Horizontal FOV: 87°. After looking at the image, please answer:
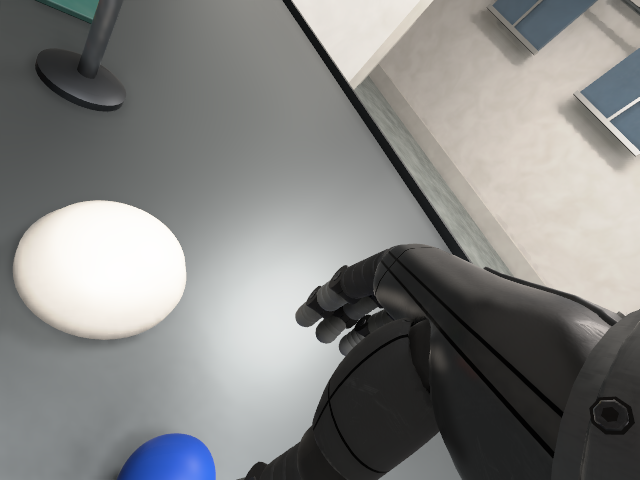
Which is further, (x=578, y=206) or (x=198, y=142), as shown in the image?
(x=578, y=206)

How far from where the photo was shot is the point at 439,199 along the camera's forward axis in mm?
4828

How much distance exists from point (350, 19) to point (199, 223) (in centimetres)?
247.0

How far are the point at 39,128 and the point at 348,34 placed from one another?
254.6cm

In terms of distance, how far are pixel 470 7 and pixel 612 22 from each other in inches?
82.53

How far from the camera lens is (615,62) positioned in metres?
4.621

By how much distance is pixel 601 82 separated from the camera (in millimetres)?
4518

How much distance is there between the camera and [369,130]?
0.991 m

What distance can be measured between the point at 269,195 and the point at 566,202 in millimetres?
5881

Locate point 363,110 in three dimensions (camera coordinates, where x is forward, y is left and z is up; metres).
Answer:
(1.004, -0.130, 0.387)

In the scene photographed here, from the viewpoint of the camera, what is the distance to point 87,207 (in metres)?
0.235

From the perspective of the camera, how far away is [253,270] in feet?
1.169

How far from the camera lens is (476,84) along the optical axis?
5735 millimetres

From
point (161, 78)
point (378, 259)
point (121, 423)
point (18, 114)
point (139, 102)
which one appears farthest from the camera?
point (161, 78)

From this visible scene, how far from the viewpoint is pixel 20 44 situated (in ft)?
1.053

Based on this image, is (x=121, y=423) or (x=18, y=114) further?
(x=18, y=114)

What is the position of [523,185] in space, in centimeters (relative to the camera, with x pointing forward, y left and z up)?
(532.3, -322.2, 86.3)

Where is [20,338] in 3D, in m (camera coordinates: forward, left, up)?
(0.199, 0.177, -0.058)

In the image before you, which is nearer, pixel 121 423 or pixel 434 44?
pixel 121 423

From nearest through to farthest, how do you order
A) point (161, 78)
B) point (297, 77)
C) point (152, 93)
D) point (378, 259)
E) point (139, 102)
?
1. point (378, 259)
2. point (139, 102)
3. point (152, 93)
4. point (161, 78)
5. point (297, 77)

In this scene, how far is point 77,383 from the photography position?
0.205 meters

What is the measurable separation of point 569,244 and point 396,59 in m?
4.558

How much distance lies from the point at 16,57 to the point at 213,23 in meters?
0.446
